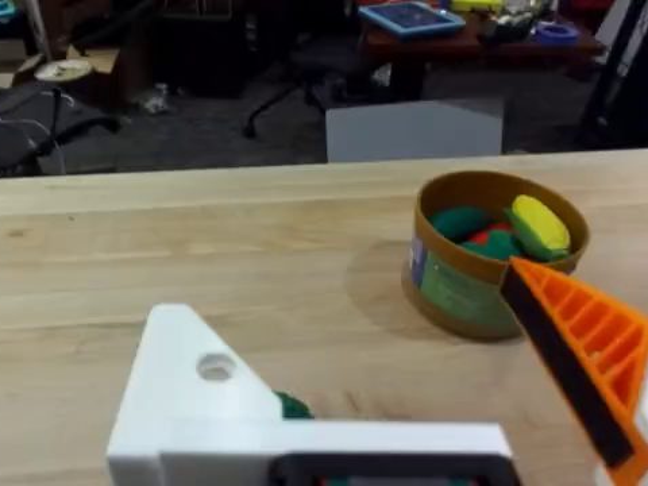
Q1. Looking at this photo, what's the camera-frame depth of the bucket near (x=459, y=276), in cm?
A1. Roughly 41.3 centimetres.

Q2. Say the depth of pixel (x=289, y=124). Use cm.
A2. Roughly 305.6 centimetres.

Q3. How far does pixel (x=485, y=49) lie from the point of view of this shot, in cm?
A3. Roughly 158.2 centimetres.

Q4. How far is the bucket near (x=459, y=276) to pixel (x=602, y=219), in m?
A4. Roughly 0.297 metres.

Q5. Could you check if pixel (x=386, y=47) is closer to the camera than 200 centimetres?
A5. Yes.

